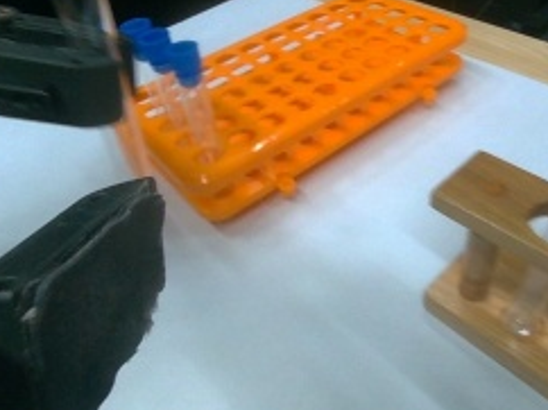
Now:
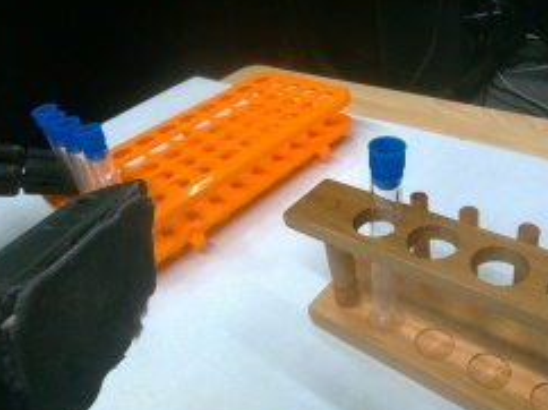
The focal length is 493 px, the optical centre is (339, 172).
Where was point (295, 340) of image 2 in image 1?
[403, 326]
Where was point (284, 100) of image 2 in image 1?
[387, 29]
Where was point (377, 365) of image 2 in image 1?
[503, 374]
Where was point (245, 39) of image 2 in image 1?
out of view
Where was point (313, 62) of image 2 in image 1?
out of view
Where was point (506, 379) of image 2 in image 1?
out of view
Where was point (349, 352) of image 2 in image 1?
[469, 351]
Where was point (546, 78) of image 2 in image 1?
out of view
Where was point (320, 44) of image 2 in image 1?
out of view
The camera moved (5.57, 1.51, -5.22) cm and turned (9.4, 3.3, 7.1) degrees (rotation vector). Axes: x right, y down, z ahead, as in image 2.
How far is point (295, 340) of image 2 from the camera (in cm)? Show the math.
Match in image 1: (403, 326)
Lens distortion: small
With the camera's turn undone = (403, 326) rotated by (-9.4, -3.3, -7.1) degrees = (402, 411)
Parallax in x = 402 − 295 = 107 px
Pixels from centre = 402 − 339 = 63 px
Depth = (focal length × move right − pixels from centre × move ahead) / parallax = (493 × 5.57 − 63 × (-5.22)) / 107 = (2746.01 − (-328.86)) / 107 = 3074.87 / 107 = 28.7 cm
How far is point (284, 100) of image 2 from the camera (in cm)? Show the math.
Match in image 1: (387, 29)
Lens distortion: small
With the camera's turn undone = (387, 29) rotated by (-9.4, -3.3, -7.1) degrees = (345, 111)
Parallax in x = 345 − 284 = 61 px
Pixels from centre = 345 − 339 = 6 px
Depth = (focal length × move right − pixels from centre × move ahead) / parallax = (493 × 5.57 − 6 × (-5.22)) / 61 = (2746.01 − (-31.32)) / 61 = 2777.33 / 61 = 45.5 cm
